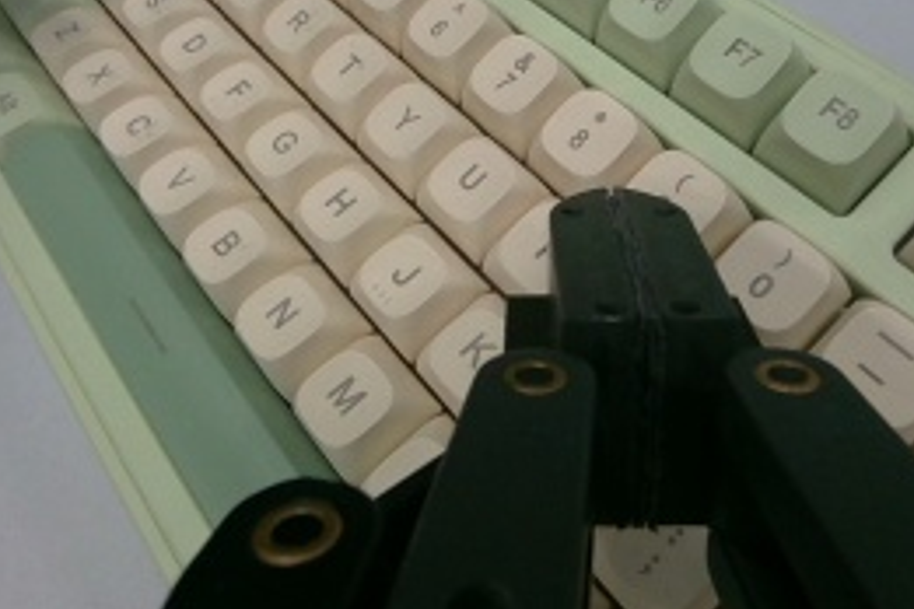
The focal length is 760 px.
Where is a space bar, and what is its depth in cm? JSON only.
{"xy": [232, 442], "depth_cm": 11.6}
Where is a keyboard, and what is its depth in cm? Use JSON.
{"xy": [327, 40], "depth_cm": 15.3}
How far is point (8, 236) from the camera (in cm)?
15.0
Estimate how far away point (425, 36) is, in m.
0.145
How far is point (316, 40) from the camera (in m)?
0.153
